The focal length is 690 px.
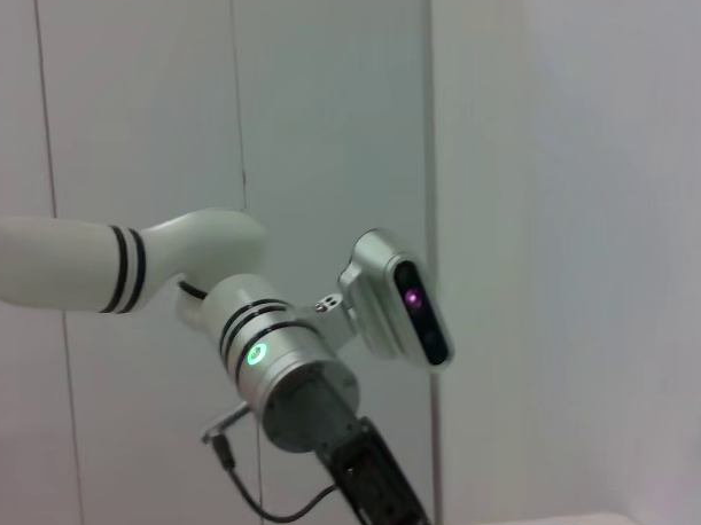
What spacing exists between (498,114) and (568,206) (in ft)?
0.773

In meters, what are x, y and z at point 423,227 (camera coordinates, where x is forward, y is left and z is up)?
(1.329, -0.141, 0.067)

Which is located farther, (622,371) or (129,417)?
(129,417)

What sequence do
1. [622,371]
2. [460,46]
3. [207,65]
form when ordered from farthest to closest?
[207,65]
[460,46]
[622,371]

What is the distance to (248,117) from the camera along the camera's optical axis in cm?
130.9

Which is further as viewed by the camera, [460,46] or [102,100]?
[102,100]

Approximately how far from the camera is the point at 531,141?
0.853 meters

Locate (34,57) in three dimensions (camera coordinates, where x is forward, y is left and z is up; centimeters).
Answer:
(130.1, 58.1, 37.7)

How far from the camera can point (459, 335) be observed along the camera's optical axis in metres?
1.166

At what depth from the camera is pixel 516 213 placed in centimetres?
90.8

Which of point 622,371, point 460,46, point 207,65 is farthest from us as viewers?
point 207,65

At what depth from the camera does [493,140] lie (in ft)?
3.186

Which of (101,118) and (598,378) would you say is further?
(101,118)

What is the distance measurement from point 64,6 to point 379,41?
574mm

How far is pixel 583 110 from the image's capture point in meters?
0.728

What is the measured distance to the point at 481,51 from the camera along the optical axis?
1.002 m

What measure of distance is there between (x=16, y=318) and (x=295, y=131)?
2.164 feet

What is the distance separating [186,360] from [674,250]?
1009 millimetres

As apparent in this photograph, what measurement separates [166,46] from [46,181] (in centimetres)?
34.2

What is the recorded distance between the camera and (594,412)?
737 millimetres

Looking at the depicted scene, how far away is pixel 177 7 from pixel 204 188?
330 mm

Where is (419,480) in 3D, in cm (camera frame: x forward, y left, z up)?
(139.7, -13.8, -44.0)

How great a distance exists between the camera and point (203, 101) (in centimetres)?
130.6
